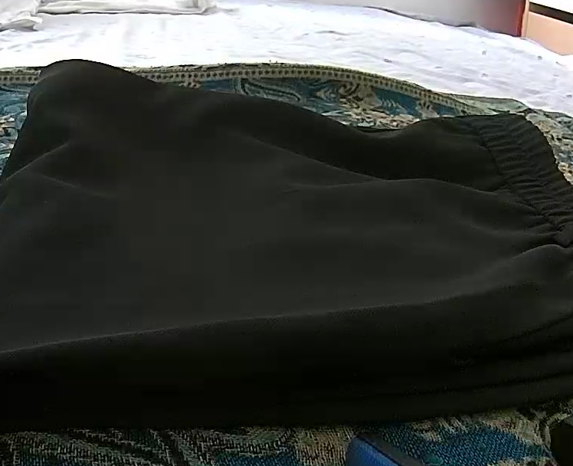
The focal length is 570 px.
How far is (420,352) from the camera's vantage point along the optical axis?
18.0 cm

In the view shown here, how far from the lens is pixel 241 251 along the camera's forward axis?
0.215 meters

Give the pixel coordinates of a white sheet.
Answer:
(320,35)

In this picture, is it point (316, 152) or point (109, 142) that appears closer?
point (109, 142)

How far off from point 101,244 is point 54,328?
0.148 feet

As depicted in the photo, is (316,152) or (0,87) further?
(0,87)

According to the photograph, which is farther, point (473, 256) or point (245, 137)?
point (245, 137)

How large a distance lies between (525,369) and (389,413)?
61 mm

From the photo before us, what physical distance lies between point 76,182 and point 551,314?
0.664ft

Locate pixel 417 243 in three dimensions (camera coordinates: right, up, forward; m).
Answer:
(0.056, -0.003, 0.240)

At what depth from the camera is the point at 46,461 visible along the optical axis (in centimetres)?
13.9

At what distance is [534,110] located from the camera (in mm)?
652

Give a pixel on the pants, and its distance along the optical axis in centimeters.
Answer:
(289, 248), 22.1 centimeters

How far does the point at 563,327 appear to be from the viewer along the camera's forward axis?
0.687 ft

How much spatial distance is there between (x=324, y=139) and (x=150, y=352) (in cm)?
20.3

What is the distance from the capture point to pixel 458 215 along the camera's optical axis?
275 millimetres

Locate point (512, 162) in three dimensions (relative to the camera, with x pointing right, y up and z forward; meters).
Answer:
(0.143, 0.046, 0.338)

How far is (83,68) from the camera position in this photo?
29.9 cm

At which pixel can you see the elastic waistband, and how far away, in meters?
[549, 188], 0.324 meters

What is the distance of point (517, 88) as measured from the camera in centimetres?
78.7
